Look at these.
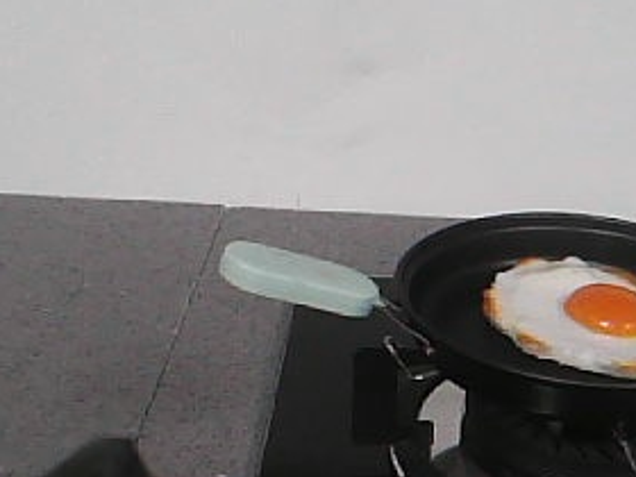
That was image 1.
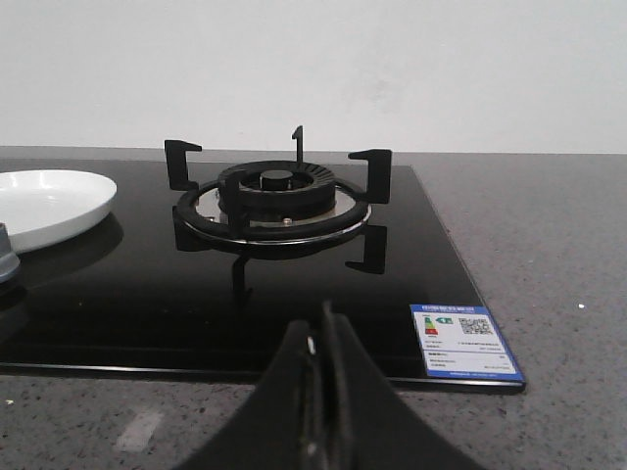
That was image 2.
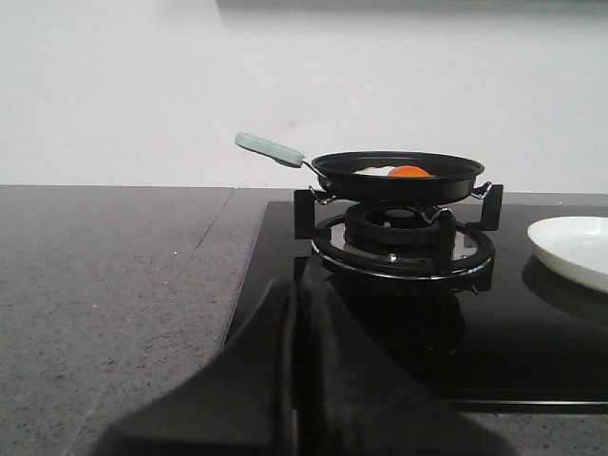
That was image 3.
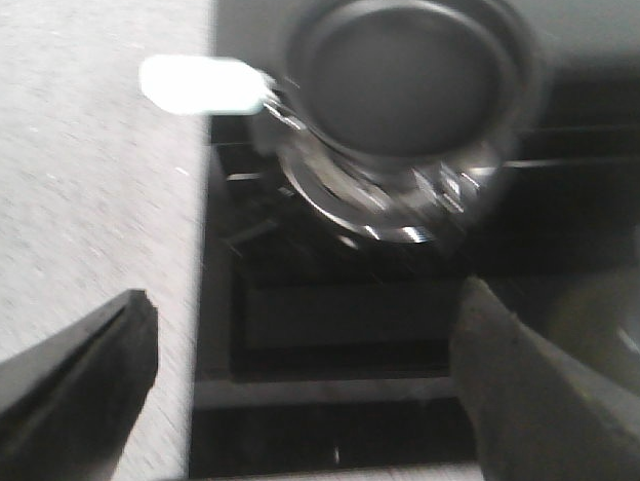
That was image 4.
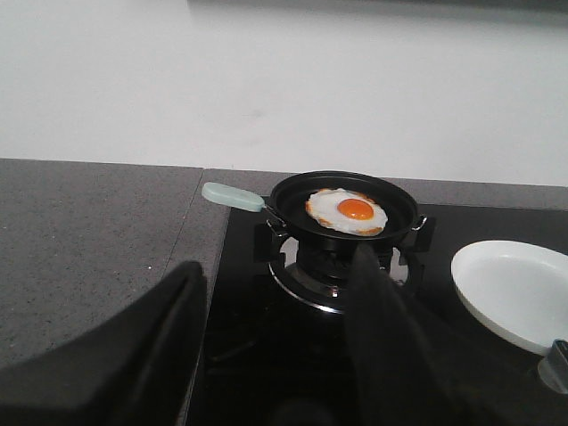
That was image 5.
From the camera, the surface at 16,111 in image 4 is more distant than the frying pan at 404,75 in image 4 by 3.2 inches.
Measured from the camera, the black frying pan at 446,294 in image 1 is 20.0 inches away.
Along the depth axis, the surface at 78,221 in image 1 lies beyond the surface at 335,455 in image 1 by 9.1 inches.
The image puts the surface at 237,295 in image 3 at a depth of 14.5 inches.
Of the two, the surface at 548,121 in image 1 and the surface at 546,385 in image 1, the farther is the surface at 548,121 in image 1.
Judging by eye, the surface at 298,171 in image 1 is 29.9 inches from the camera.
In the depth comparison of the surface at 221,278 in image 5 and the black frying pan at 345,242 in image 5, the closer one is the black frying pan at 345,242 in image 5.
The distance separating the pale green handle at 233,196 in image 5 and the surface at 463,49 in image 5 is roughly 18.0 inches.
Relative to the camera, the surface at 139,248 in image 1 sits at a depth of 28.0 inches.
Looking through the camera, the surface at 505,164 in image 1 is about 29.3 inches away.
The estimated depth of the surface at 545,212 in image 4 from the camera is 14.6 inches.
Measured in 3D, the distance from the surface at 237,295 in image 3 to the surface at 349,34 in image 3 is 18.0 inches.
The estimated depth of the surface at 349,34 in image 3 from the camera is 26.5 inches.
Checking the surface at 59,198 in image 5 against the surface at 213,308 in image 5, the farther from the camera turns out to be the surface at 59,198 in image 5.
